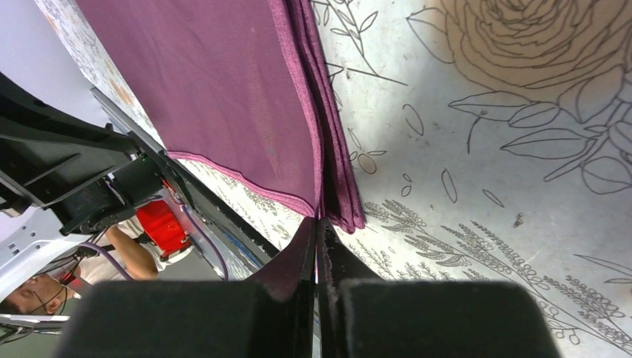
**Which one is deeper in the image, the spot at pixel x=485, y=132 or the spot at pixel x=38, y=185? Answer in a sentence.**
The spot at pixel x=38, y=185 is the more distant one.

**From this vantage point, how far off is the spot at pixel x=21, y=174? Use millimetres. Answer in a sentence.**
I'd say 249mm.

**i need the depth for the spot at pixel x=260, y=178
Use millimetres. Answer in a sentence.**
It's roughly 211mm from the lens.

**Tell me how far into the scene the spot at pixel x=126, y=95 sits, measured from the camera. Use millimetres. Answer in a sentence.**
Its depth is about 416mm.

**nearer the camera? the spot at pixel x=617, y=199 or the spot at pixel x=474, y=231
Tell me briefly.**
Looks like the spot at pixel x=617, y=199.

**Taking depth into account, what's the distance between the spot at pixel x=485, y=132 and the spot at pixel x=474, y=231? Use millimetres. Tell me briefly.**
Approximately 39mm.

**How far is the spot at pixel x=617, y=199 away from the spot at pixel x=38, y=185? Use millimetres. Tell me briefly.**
Just about 347mm.

